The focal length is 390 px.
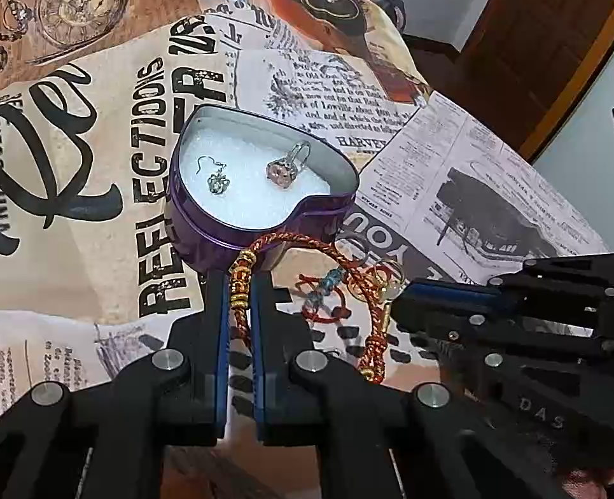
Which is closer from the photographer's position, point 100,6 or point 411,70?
point 100,6

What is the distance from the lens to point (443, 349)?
0.182 m

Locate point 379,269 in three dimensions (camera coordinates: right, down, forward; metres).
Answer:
(0.040, 0.012, 0.214)

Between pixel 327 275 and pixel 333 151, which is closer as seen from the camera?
pixel 327 275

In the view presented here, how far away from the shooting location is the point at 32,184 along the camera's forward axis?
0.188m

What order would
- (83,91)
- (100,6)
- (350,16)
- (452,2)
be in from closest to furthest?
(83,91) → (100,6) → (350,16) → (452,2)

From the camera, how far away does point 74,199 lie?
0.610 ft

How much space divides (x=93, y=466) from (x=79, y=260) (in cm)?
14.5

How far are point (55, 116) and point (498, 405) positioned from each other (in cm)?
29.5

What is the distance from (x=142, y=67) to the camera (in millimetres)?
258

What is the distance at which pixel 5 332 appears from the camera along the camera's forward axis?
122 mm

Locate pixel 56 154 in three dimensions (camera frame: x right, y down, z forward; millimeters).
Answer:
(-158, -57, 206)

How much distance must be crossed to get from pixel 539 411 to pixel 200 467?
0.112m

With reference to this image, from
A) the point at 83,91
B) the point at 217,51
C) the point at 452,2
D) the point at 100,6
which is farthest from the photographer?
the point at 452,2

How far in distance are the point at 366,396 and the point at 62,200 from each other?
0.630 feet

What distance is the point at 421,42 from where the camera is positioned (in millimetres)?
1911

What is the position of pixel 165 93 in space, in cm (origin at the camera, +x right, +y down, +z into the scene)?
(-9.4, -10.4, 23.6)

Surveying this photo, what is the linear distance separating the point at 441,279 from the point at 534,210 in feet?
0.521

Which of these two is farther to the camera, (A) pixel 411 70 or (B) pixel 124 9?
(A) pixel 411 70

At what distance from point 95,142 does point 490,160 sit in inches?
12.72

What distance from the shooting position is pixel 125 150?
0.206 m

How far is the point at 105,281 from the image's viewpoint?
0.544ft

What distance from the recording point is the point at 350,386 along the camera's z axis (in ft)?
0.255
